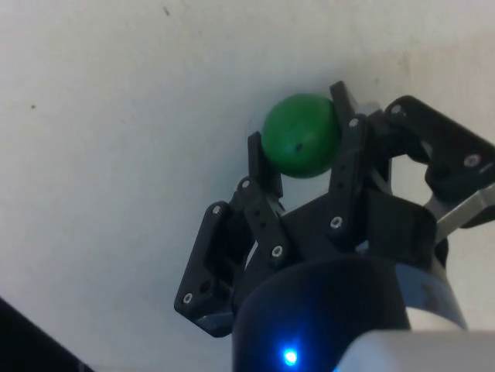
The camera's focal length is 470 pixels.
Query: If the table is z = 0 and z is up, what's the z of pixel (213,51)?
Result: 0.0 inches.
